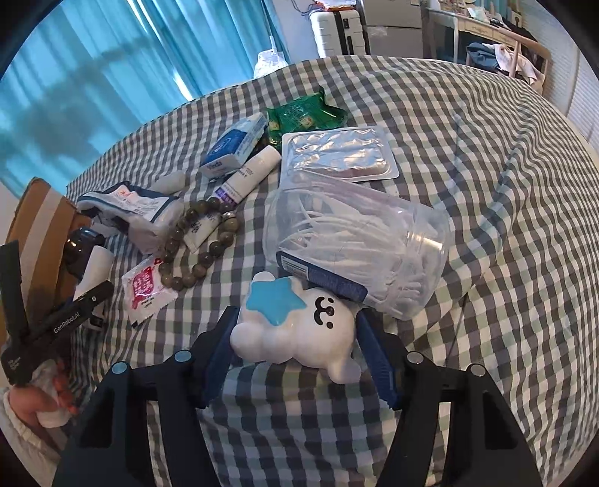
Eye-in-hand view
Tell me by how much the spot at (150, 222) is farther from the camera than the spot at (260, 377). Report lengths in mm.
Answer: 44
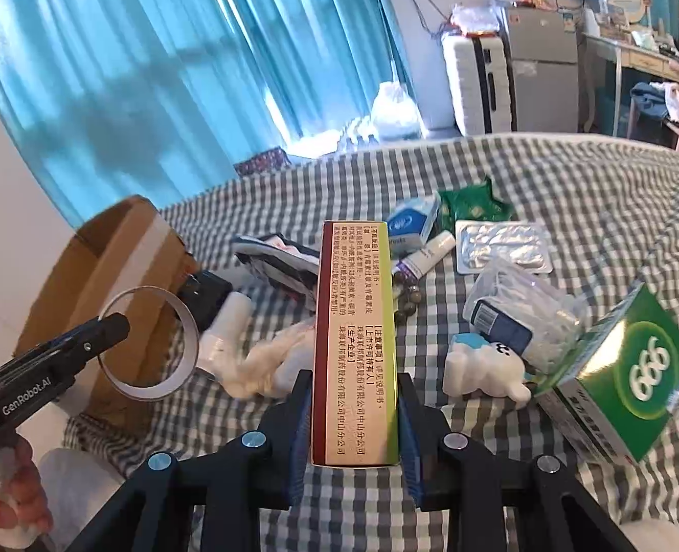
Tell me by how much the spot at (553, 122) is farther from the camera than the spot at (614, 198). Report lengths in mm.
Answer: 997
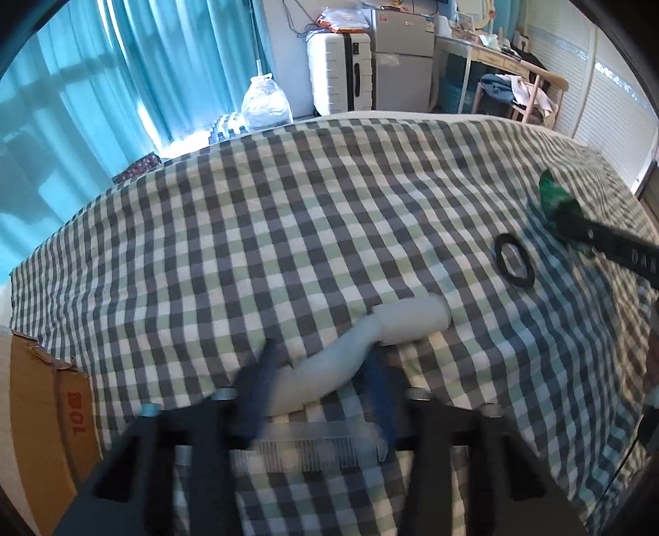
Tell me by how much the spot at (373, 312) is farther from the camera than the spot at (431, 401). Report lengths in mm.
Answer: 50
